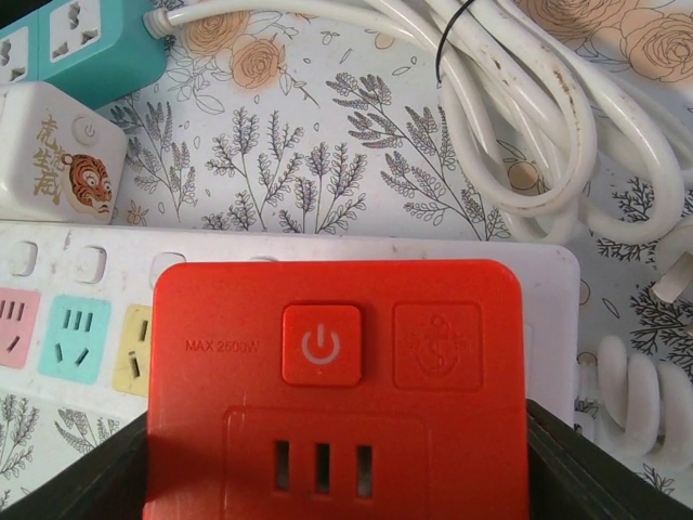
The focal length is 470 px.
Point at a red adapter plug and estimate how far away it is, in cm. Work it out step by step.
Location: (337, 408)
Edge pixels: (149, 390), (523, 390)
Apparent size = 523 - 149 = 374 px
True size ≈ 5.7 cm
Depth = focal length * true size / apparent size = 470 * 5.7 / 374 = 7.2 cm
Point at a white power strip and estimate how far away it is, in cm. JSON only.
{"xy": [30, 287], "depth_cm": 20.7}
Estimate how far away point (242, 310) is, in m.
0.073
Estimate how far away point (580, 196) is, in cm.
15.1
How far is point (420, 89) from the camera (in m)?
0.196
